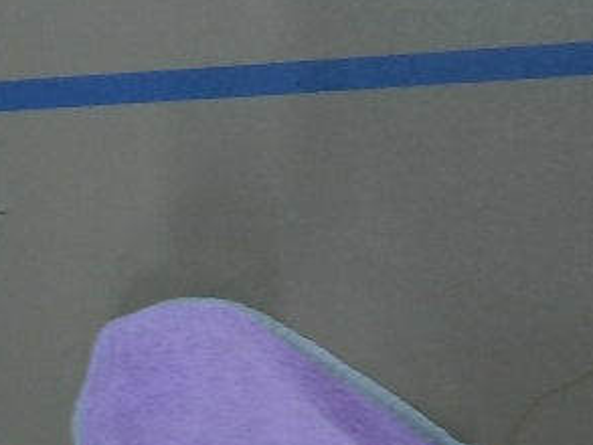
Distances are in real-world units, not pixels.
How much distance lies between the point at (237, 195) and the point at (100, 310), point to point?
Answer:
Approximately 6.0 centimeters
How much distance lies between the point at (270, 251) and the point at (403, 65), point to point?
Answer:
Approximately 7.2 centimeters
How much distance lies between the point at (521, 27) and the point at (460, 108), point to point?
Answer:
Approximately 3.1 centimeters
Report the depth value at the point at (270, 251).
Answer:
Approximately 30.0 centimeters
